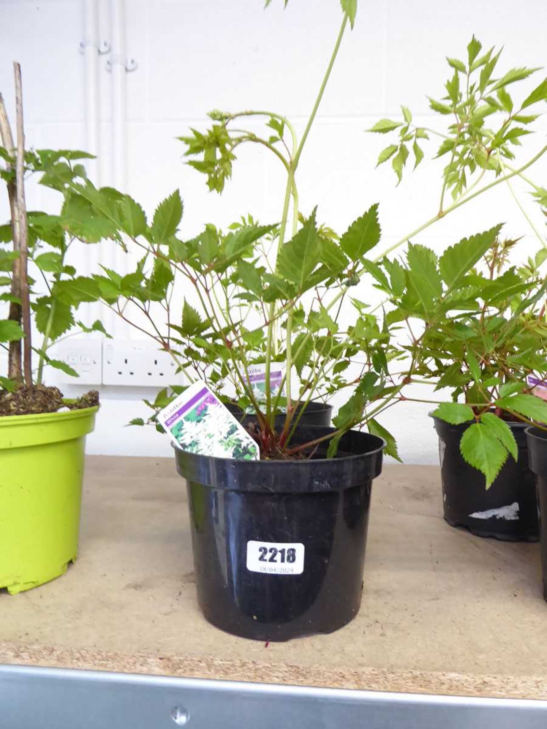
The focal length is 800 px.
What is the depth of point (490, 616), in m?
0.727
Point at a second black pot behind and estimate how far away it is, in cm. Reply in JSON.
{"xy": [493, 501], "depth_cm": 94.3}
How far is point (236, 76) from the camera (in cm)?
148.6
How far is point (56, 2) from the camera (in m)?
1.507
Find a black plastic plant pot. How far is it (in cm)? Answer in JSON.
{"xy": [282, 537], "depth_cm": 67.1}
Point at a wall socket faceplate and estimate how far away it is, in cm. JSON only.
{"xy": [137, 364], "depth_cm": 150.8}
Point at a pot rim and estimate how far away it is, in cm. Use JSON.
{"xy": [303, 461], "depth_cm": 65.2}
